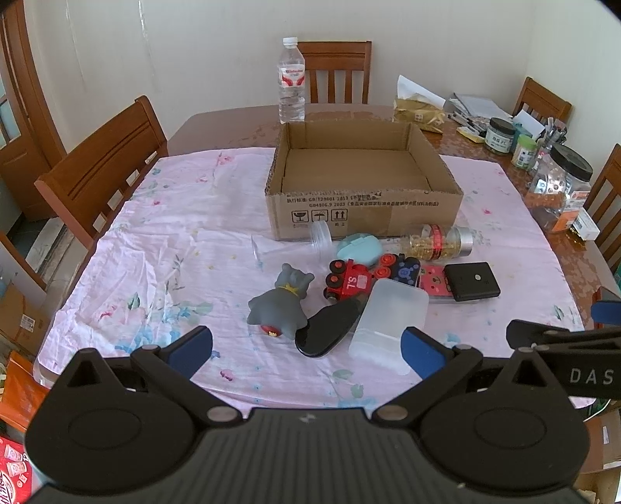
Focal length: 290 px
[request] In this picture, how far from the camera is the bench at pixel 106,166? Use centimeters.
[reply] Looking through the camera, the bench at pixel 106,166 is about 50.6 cm away.
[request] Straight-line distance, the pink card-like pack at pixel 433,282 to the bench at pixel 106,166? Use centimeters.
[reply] The estimated distance from the bench at pixel 106,166 to the pink card-like pack at pixel 433,282 is 66.7 cm.
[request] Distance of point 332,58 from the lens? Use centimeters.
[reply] The estimated depth of point 332,58 from the camera is 108.4 cm.
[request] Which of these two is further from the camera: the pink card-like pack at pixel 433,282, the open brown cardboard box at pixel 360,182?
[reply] Depth comparison of the pink card-like pack at pixel 433,282 and the open brown cardboard box at pixel 360,182: the farther is the open brown cardboard box.
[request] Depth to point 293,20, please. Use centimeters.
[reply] Point 293,20 is at a depth of 98.1 cm.
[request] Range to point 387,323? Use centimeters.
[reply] The distance from the camera to point 387,323 is 25.8 cm.
